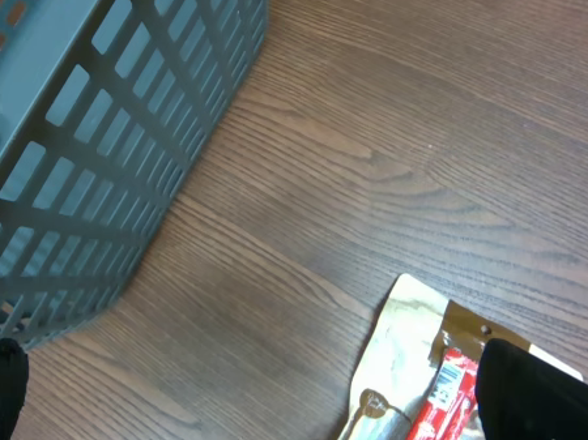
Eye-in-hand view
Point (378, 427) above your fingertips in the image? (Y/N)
N
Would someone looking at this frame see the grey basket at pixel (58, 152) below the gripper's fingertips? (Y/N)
N
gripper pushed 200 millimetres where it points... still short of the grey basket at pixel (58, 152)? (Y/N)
N
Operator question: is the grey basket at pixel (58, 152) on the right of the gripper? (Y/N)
N
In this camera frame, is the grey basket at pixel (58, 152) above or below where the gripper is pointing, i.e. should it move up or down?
up
